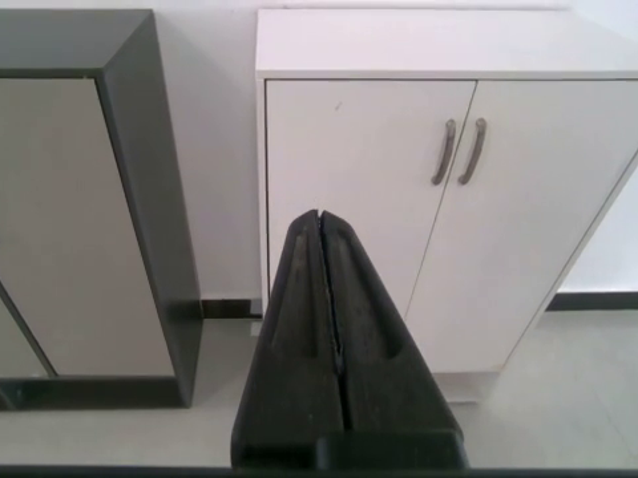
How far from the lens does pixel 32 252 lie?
22.22 inches

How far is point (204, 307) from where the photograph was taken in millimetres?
1031

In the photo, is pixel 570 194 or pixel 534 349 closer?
pixel 570 194

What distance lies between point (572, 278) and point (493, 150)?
29.14 inches

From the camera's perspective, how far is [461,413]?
0.927m

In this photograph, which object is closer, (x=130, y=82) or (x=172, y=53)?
(x=130, y=82)

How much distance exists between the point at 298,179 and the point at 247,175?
310mm

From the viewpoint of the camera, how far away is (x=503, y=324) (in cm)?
76.6

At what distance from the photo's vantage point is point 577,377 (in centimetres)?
100.6

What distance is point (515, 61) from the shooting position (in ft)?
1.610

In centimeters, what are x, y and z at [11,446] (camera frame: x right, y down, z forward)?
(-59.5, 40.3, 79.2)

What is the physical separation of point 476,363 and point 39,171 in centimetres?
78.1

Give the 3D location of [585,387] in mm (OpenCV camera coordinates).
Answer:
(575, 322, 992)

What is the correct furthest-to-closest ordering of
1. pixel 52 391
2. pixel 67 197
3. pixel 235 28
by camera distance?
pixel 52 391 > pixel 235 28 > pixel 67 197

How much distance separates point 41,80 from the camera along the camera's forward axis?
1.376 feet

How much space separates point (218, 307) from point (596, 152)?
79.8 centimetres

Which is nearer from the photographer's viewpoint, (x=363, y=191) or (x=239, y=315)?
(x=363, y=191)

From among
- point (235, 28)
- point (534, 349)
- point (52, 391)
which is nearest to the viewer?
point (235, 28)

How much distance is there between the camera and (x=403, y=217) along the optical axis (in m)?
0.587

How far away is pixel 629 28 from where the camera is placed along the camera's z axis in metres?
0.732

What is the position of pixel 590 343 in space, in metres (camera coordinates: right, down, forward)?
(0.632, 0.245, 1.073)

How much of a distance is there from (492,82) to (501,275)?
312 millimetres

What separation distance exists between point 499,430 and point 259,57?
849 millimetres
